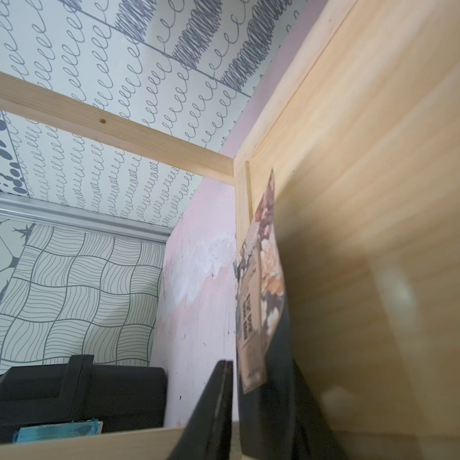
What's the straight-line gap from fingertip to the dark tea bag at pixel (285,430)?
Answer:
30 mm.
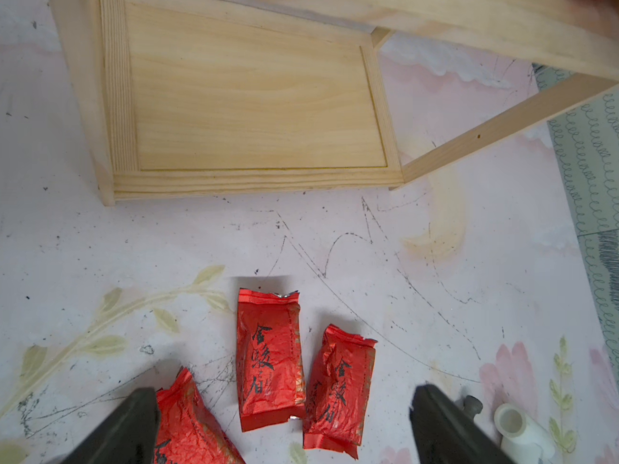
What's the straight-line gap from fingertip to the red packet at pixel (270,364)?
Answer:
168 mm.
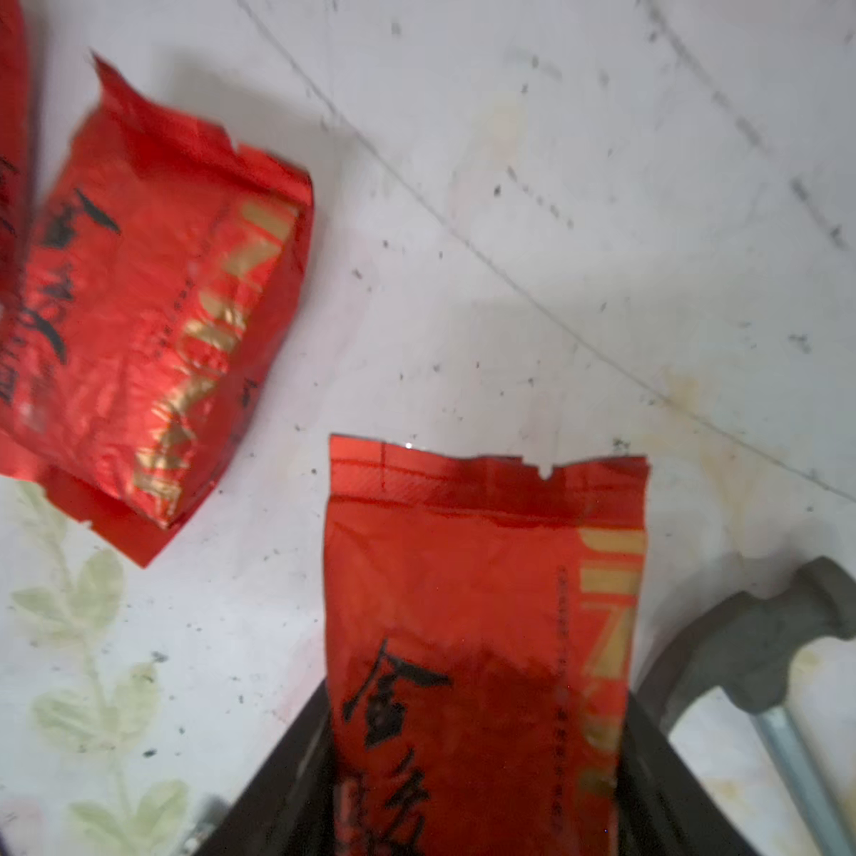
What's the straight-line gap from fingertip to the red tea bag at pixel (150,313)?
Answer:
99 mm.
